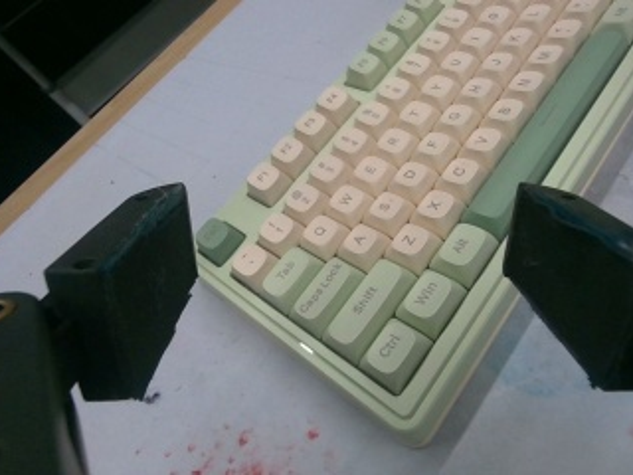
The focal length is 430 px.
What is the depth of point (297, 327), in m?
0.174
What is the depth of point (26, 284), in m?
0.306
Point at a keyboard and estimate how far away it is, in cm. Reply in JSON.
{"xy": [481, 101], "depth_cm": 19.9}
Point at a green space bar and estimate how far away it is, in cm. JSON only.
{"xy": [527, 161], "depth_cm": 17.3}
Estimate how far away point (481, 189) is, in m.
0.174
